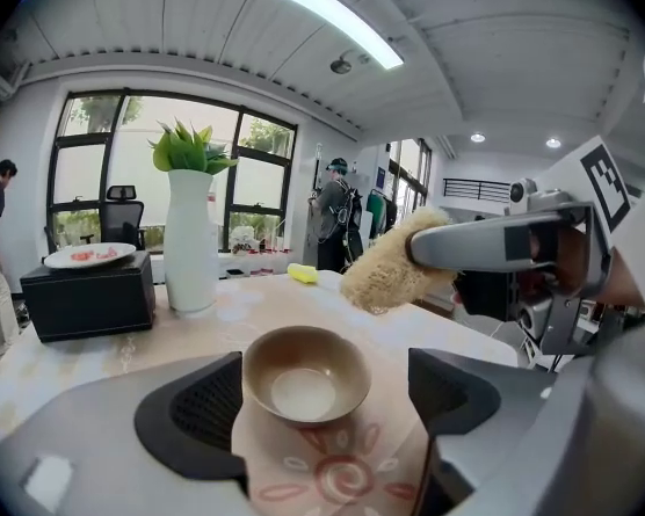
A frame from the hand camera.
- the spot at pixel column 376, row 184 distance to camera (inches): 151
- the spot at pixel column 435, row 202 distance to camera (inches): 264
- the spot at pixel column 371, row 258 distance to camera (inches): 5
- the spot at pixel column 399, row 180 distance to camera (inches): 196
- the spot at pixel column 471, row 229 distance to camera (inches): 3
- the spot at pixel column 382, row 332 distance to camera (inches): 11
